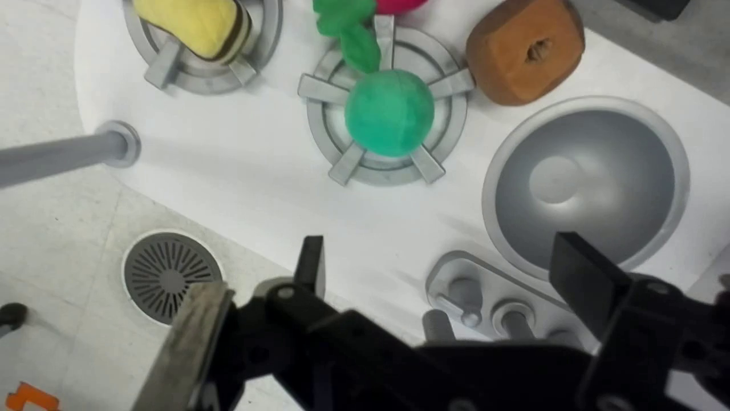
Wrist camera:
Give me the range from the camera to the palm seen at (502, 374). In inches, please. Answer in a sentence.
The palm seen at (502, 374) sits about 3.4 inches away.
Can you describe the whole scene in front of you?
You are looking down at a white toy kitchen surface with grey burners and a round grey sink. A green ball, a yellow and brown soft toy and a brown-orange block-like object sit on or near the burners. Your black gripper is at the bottom, and a pale tiled floor shows on the left.
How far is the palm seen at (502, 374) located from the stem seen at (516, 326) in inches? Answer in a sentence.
That's roughly 12.2 inches.
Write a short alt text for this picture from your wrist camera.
A robot gripper hovers over a white toy kitchen top with a grey sink, burners and colourful toy items.
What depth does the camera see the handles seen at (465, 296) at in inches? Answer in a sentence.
Its depth is about 14.3 inches.
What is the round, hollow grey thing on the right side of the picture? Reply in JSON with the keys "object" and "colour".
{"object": "toy sink bowl", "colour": "grey"}
